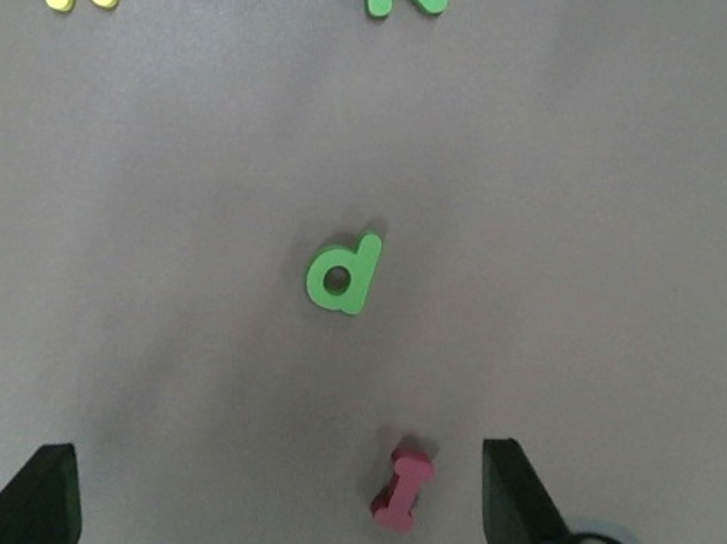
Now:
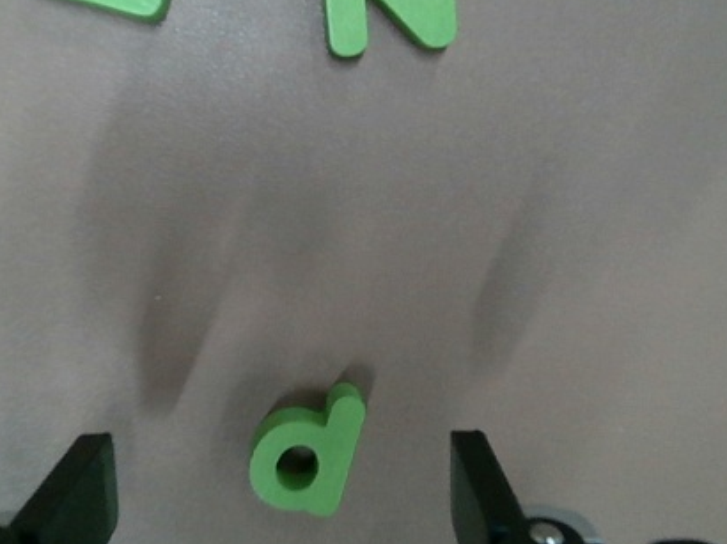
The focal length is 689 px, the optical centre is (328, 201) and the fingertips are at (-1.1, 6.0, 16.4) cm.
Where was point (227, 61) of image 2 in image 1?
[302, 17]
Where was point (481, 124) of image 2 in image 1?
[462, 64]
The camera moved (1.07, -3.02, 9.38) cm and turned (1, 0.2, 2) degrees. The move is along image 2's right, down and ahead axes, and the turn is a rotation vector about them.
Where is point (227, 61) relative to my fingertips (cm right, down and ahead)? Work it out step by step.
Same point in image 1: (302, 17)
Lens distortion: small
Without the rotation = (302, 17) rotated by (-1, -0.2, -2) degrees = (294, 31)
Parallax in x = 294 − 227 = 67 px
Pixels from centre = 294 − 328 = -34 px
Depth = (focal length × move right − pixels from centre × move ahead) ÷ parallax = (689 × 1.07 − (-34) × 9.38) ÷ 67 = (737.23 − (-318.92)) ÷ 67 = 1056.15 ÷ 67 = 15.8 cm
Right of the camera = (x − centre x) × depth ÷ focal length = (227 − 328) × 15.8 ÷ 689 = -2.3 cm
Down from the camera = (y − centre y) × depth ÷ focal length = (61 − 201) × 15.8 ÷ 689 = -3.2 cm
Offset = (right, down, depth) − fingertips = (-2.3, -3.2, 15.8) − (-1.1, 6.0, 16.4) = (-1.2, -9.2, -0.6) cm
Is that point where the fingertips would close? no
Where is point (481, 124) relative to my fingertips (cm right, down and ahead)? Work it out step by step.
Same point in image 1: (462, 64)
Lens distortion: small
Without the rotation = (462, 64) rotated by (-1, -0.2, -2) degrees = (454, 72)
Parallax in y = 72 − 124 = -52 px
Pixels from centre = 72 − 201 = -129 px
Depth = (focal length × move down − pixels from centre × move ahead) ÷ parallax = (689 × (-3.02) − (-129) × 9.38) ÷ (-52) = (-2080.78 − (-1210.02)) ÷ (-52) = -870.76 ÷ (-52) = 16.7 cm
Right of the camera = (x − centre x) × depth ÷ focal length = (481 − 328) × 16.7 ÷ 689 = 3.7 cm
Down from the camera = (y − centre y) × depth ÷ focal length = (124 − 201) × 16.7 ÷ 689 = -1.9 cm
Offset = (right, down, depth) − fingertips = (3.7, -1.9, 16.7) − (-1.1, 6.0, 16.4) = (4.8, -7.9, 0.3) cm
Is that point where the fingertips would close? no
